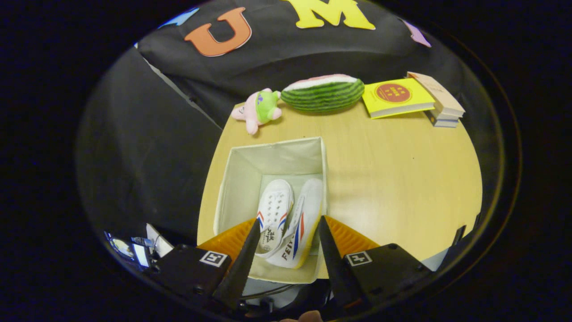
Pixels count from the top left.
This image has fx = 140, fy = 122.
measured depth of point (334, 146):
36.2 cm
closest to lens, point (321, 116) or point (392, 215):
point (392, 215)
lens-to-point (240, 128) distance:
51.7 cm
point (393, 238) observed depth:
18.9 cm
